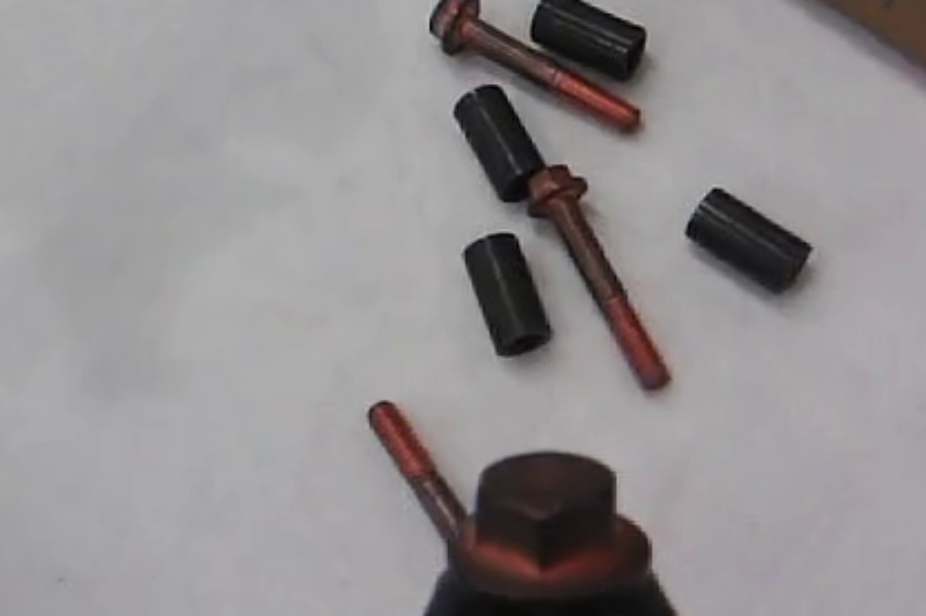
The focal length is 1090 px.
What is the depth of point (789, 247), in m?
0.315
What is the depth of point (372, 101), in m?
0.357
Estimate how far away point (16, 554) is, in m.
0.323
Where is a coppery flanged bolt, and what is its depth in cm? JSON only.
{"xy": [459, 25], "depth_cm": 34.5}
